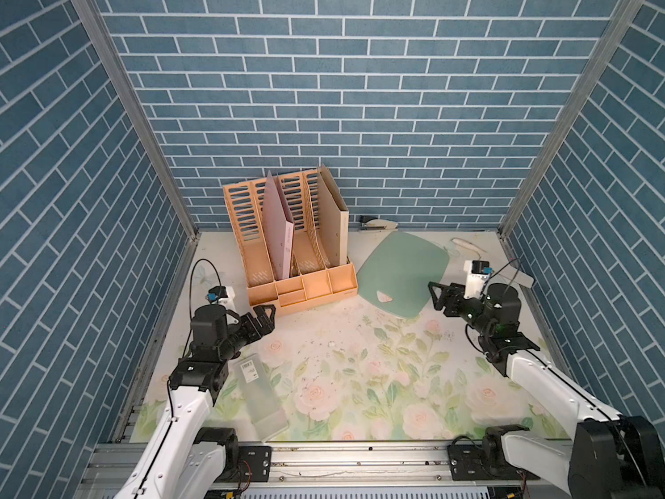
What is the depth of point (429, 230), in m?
1.277
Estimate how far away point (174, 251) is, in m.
1.163
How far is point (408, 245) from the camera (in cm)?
120.2
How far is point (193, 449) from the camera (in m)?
0.619
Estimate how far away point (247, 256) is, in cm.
114.0
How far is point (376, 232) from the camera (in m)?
1.232
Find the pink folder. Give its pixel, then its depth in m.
(279, 244), 0.922 m
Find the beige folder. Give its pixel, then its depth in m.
(333, 231), 0.974 m
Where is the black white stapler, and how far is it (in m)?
(382, 225), 1.237 m
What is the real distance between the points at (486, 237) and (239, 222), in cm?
89.5
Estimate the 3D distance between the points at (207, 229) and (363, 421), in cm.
89.0
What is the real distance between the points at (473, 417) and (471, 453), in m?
0.086
